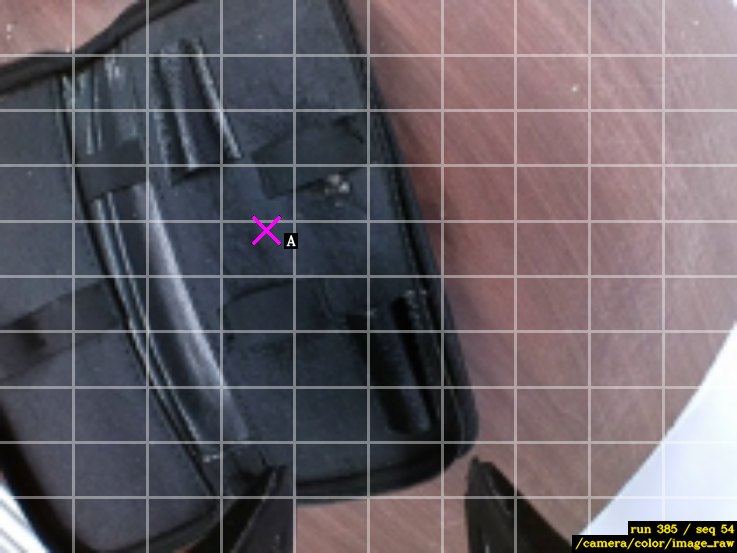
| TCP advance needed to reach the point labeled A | 0.067 m |
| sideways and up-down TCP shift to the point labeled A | left: 0.040 m / up: 0.047 m |
